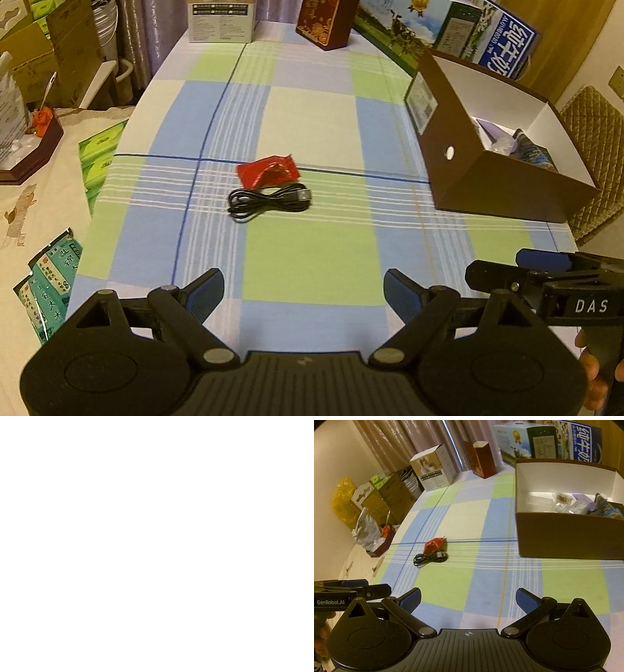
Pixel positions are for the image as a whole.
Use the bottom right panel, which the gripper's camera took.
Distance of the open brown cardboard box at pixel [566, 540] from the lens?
21.5 centimeters
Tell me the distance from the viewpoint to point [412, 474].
135.9 centimeters
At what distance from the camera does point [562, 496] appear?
32.5 centimeters
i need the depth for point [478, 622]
23.7 centimeters
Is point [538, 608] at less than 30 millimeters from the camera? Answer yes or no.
no
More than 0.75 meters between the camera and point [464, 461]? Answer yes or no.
yes
